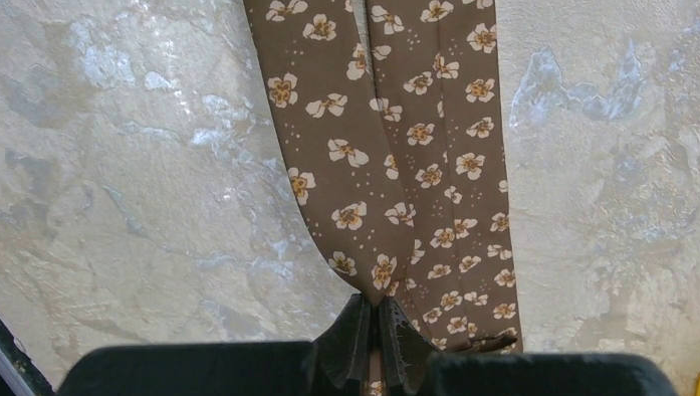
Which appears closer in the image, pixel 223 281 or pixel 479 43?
pixel 479 43

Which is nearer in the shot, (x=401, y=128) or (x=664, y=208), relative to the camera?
(x=401, y=128)

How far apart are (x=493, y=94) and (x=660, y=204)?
0.351 ft

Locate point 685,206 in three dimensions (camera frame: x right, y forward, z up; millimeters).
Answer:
(165, 201, -4)

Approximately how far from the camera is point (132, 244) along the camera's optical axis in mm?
191

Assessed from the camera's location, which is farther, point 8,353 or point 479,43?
point 8,353

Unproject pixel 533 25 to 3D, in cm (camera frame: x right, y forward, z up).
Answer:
(7.1, 16.1, 6.6)

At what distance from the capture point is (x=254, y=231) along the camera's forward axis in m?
0.19

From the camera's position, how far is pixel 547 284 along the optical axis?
215mm

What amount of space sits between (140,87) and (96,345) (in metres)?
0.12

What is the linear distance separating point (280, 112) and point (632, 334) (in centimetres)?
22.9

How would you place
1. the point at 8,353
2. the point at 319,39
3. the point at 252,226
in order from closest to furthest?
the point at 319,39
the point at 252,226
the point at 8,353

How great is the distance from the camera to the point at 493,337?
8.70 inches

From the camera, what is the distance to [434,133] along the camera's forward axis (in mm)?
173

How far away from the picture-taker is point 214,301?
20.5cm

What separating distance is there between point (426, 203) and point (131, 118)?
0.395ft

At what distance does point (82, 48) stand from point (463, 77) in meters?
0.14

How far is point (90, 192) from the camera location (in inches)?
7.07

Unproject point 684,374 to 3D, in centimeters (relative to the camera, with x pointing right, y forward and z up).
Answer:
(20.4, 25.1, -10.8)

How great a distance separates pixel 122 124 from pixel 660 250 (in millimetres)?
253

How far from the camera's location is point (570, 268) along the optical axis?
8.32 inches

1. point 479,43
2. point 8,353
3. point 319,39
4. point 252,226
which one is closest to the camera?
point 319,39

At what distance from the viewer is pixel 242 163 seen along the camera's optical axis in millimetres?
178
